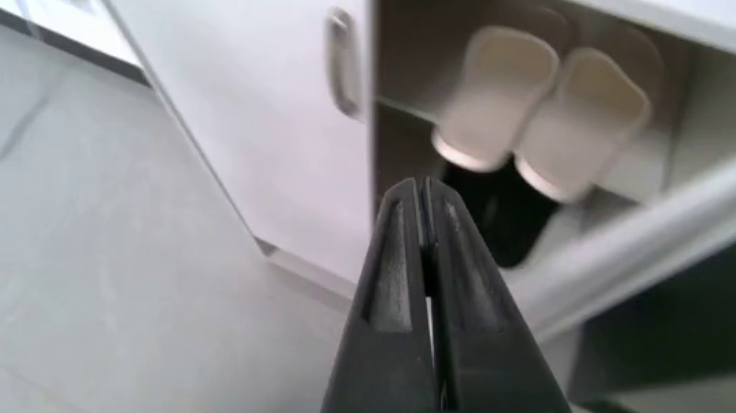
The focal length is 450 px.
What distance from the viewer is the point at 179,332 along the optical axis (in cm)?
102.1

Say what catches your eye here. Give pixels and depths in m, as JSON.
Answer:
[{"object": "cream slippers", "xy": [547, 107], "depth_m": 0.429}]

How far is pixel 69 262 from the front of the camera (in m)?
1.09

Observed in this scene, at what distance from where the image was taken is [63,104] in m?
1.24

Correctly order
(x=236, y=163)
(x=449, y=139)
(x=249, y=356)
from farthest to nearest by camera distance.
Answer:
1. (x=249, y=356)
2. (x=236, y=163)
3. (x=449, y=139)

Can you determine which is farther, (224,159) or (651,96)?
(224,159)

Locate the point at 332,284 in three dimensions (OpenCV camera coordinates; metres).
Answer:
(-0.081, 0.179, 1.031)

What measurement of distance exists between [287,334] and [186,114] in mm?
592

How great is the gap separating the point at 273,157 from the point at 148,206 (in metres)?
0.70

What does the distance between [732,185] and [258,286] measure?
3.065 ft

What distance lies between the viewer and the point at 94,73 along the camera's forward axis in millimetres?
1274

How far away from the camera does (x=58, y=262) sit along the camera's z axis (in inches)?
43.00

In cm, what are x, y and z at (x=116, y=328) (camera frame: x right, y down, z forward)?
(-57.1, 27.8, 103.2)

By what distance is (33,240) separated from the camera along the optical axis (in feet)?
3.65

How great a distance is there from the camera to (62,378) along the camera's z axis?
1000mm

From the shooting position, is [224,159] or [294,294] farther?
[294,294]

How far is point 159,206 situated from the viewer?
1124mm

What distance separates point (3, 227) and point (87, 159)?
0.814ft
